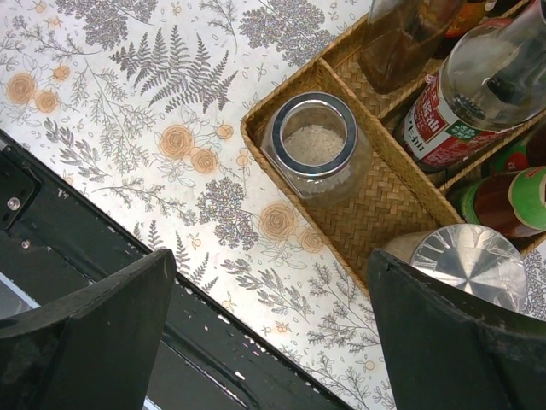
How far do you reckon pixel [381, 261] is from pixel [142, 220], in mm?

Straight line: 338 mm.

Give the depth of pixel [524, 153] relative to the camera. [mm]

296 mm, roughly.

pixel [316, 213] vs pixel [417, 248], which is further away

Pixel [316, 213] is more distant.

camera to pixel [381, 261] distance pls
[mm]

Approximately 129 mm.

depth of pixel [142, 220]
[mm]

It's roughly 412 mm from the lens.

